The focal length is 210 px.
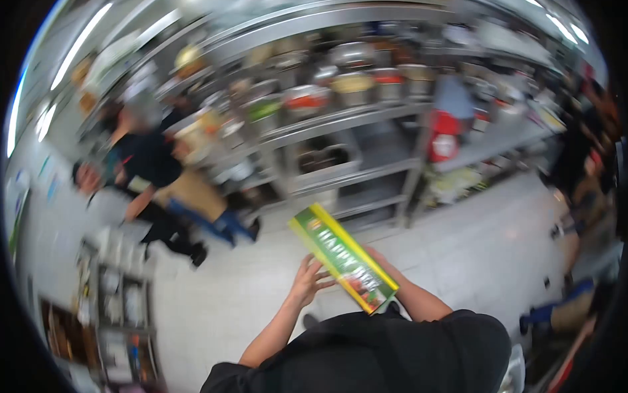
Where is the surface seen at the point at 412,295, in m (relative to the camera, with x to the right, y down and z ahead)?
(0.245, 0.251, 0.428)

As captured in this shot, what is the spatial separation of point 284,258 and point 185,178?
111.8cm

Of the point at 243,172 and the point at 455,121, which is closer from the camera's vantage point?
the point at 455,121

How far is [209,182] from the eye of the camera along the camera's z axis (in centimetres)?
124.4

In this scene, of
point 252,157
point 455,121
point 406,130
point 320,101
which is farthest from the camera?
point 252,157

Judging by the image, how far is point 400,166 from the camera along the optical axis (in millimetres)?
820

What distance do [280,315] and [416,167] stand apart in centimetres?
79.7

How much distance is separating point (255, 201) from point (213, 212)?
55.1 centimetres

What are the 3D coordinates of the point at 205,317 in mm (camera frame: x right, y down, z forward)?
(-1010, 1127, 1458)

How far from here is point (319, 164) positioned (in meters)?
0.814

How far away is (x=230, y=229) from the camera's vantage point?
1.761 metres

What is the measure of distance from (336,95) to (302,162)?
1.084 ft

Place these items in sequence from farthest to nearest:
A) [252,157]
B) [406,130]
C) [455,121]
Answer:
1. [252,157]
2. [406,130]
3. [455,121]

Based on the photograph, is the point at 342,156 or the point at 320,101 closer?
the point at 320,101

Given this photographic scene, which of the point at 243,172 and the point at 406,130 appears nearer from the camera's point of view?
the point at 406,130

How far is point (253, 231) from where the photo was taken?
181.6 centimetres

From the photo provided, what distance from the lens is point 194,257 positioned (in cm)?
174.7

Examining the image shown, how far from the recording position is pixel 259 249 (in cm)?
177.9

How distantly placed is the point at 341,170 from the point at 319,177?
3.66 inches

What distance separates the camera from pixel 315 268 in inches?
18.68

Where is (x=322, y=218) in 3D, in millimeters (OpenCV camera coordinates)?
(22, 59, 554)

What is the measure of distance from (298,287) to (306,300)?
5.1cm

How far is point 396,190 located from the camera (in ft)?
3.620
